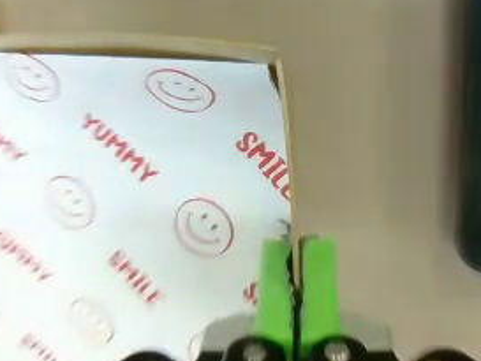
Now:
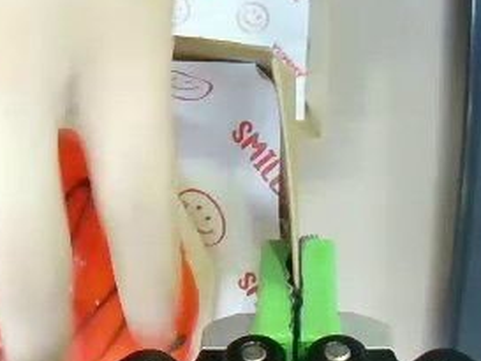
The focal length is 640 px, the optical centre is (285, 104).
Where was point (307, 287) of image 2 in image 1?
on the gripper
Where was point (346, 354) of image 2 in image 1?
on the gripper
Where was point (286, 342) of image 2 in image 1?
on the gripper
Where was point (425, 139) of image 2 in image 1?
out of view
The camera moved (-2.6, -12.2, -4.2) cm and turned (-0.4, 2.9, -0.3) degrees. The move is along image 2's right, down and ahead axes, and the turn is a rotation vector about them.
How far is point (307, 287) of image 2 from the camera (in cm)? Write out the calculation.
Same point in image 1: it moves with the camera, so can't triangulate
Estimated depth ≈ 13.1 cm
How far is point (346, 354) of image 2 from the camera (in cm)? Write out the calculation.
Same point in image 1: it moves with the camera, so can't triangulate
Estimated depth ≈ 10.9 cm
